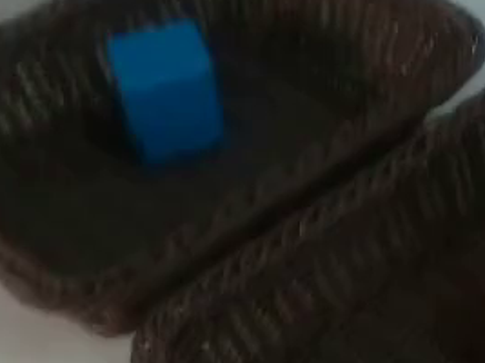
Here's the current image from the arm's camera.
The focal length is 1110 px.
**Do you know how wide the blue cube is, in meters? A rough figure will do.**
0.05 metres.

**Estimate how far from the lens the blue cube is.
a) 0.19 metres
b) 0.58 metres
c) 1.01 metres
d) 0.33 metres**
b

